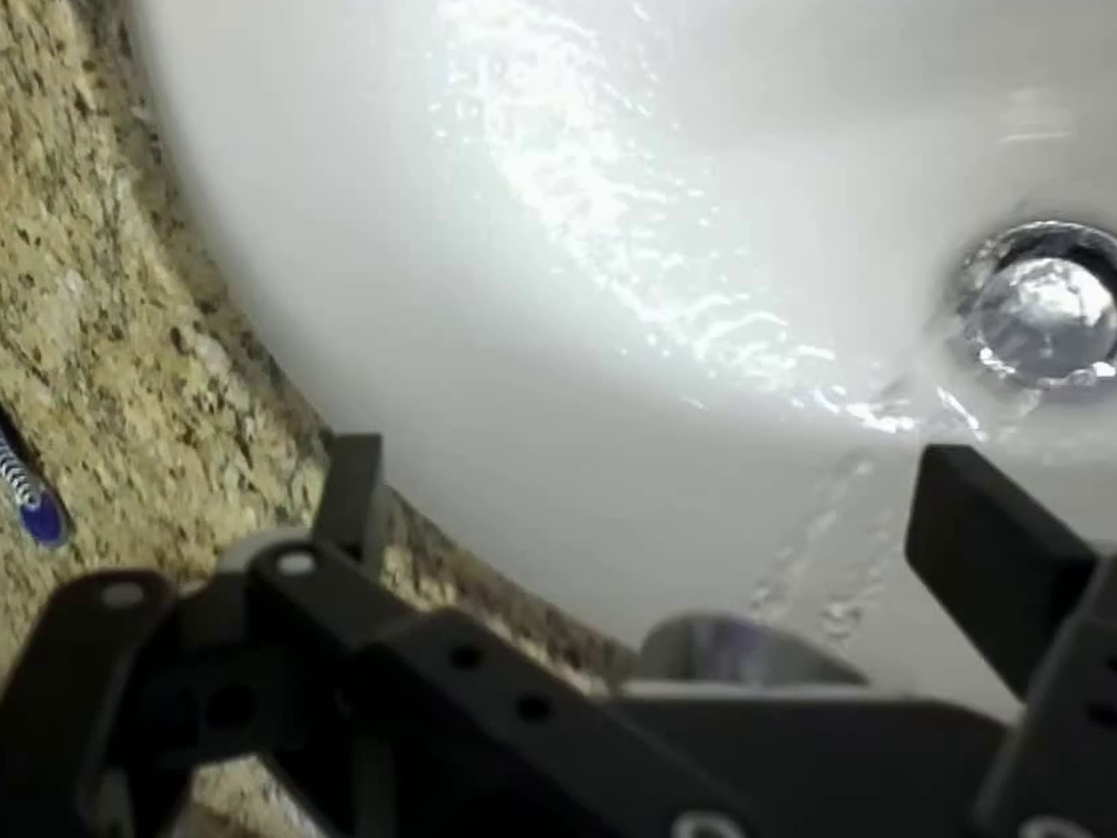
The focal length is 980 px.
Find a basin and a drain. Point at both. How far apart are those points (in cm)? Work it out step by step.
Basin: at (613, 133), depth ≈ 31.0 cm
Drain: at (1056, 287), depth ≈ 27.5 cm
Gap across the image ≈ 13.0 cm
Depth gap = 31.0 − 27.5 = 3.5 cm
Straight-line distance = √(gap across the image² + depth gap²) = √(13.0² + 3.5²) = 13.5 cm
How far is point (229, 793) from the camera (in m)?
0.41
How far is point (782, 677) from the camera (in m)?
0.13
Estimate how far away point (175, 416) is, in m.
0.32
